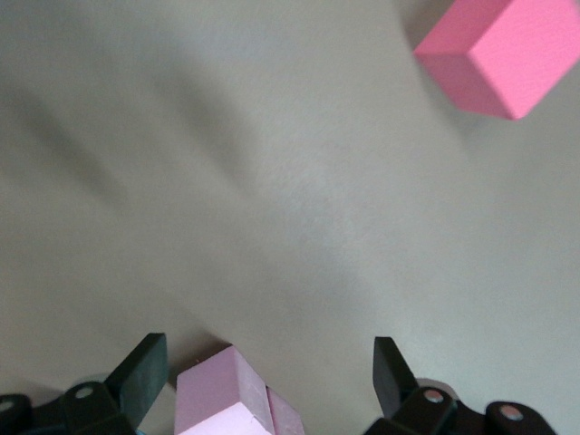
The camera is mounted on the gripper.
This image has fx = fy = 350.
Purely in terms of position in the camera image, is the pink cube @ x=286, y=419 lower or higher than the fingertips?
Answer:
Lower.
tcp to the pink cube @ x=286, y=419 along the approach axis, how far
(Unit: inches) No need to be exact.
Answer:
6 in.
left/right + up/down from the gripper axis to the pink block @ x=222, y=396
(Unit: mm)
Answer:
44 mm to the left and 81 mm down.
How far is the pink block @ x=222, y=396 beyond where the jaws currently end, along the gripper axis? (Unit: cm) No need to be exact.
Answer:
10 cm.
